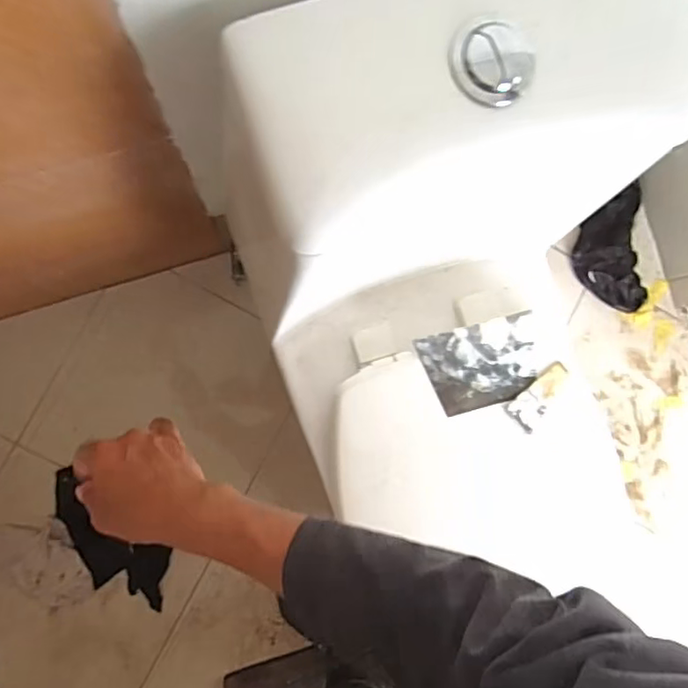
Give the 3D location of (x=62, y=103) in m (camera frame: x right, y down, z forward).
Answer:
(-0.206, -0.176, 0.436)

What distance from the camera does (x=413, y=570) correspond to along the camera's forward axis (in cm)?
35.8

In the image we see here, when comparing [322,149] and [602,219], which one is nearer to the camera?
[322,149]

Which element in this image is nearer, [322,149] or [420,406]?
[322,149]

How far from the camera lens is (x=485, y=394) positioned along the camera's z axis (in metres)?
0.71

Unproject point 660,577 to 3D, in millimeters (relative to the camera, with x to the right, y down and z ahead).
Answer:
(783, 578, 1479)

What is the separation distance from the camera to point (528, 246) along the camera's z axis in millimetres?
726

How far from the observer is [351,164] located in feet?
1.25

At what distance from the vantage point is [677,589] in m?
1.49

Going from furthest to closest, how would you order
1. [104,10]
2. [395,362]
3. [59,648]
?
[59,648] > [395,362] > [104,10]

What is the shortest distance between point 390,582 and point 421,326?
0.44 metres

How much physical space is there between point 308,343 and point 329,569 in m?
0.39

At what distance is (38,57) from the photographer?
37.3cm

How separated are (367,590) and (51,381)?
940 millimetres

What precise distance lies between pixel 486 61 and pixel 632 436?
106.7 centimetres

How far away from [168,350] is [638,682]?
1153 millimetres

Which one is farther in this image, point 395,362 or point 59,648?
point 59,648

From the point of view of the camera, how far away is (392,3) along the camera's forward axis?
378 millimetres

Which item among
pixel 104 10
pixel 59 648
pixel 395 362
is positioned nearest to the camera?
pixel 104 10

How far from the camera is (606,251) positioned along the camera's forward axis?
1209mm

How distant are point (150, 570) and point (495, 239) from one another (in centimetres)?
88.2

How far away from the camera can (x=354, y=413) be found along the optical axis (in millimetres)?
699

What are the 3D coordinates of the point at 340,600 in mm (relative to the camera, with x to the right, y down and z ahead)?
(-2, 159, 371)
